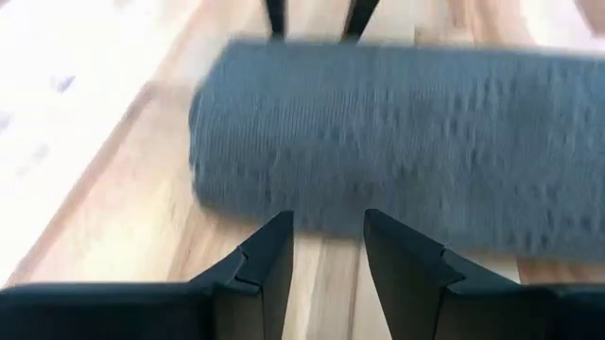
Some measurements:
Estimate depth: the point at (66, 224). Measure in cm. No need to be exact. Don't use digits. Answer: Fifteen centimetres
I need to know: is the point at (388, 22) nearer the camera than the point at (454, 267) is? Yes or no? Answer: No
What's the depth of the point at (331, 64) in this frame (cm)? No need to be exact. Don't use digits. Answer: Fourteen centimetres
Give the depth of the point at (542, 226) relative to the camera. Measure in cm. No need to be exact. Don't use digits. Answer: Twelve centimetres
